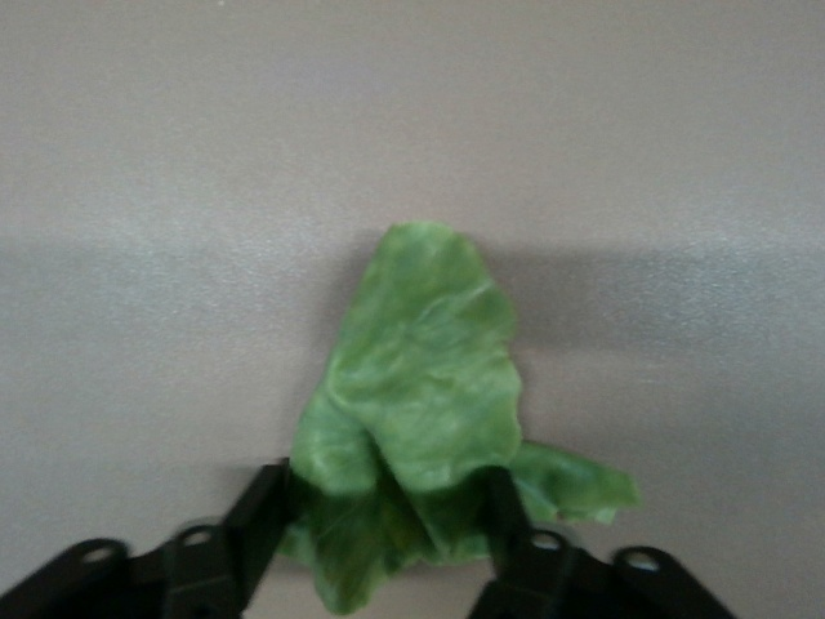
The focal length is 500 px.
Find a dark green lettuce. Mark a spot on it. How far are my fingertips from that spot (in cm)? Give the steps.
Where the fingertips would meet: pixel (385, 504), depth ≈ 16.4 cm
Dark green lettuce: pixel (410, 409), depth ≈ 13.2 cm
Forward = object depth - fingertip depth = 13.2 - 16.4 = -3.2 cm
Right of the fingertips ≈ 0.9 cm
Down from the fingertips ≈ -3.7 cm
Straight-line distance = sqrt(forward^2 + right^2 + down^2) = sqrt((-3.2)^2 + 0.9^2 + (-3.7)^2) = 5.0 cm
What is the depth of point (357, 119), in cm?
14.7
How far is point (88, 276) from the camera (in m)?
0.15
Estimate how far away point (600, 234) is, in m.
0.15
